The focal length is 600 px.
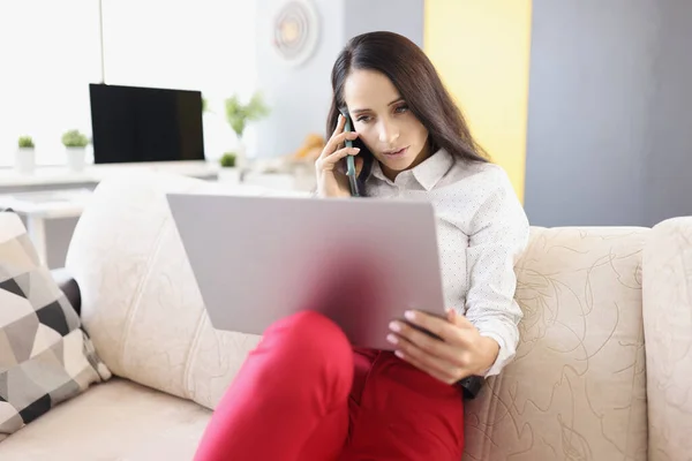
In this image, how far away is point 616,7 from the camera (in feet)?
8.50

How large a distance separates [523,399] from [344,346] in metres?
0.37

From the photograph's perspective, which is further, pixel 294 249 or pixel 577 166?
pixel 577 166

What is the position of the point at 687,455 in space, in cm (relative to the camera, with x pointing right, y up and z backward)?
(45, -30, -80)

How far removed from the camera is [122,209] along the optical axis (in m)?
1.48

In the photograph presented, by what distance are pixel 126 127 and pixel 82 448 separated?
211 centimetres

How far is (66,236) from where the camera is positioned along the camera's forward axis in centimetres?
267

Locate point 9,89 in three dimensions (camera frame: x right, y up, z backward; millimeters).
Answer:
(-1630, 685, -2920)

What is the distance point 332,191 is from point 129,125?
2.05m

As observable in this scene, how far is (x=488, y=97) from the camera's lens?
10.2 ft

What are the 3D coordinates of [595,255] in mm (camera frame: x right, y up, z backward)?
(422, -42, -1018)

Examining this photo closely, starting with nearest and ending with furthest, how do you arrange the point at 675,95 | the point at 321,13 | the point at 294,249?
1. the point at 294,249
2. the point at 675,95
3. the point at 321,13

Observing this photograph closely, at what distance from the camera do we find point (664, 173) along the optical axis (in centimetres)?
255

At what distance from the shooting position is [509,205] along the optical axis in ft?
3.46

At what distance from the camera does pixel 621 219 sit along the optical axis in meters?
2.69

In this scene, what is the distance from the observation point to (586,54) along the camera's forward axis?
270 centimetres

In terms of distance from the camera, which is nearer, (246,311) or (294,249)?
(294,249)

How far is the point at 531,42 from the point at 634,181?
0.82 m

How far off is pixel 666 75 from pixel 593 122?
34 cm

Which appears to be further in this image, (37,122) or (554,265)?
(37,122)

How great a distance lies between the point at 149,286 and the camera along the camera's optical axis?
1.37 metres

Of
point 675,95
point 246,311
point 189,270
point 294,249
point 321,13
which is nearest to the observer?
point 294,249

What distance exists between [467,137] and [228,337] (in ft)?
2.08
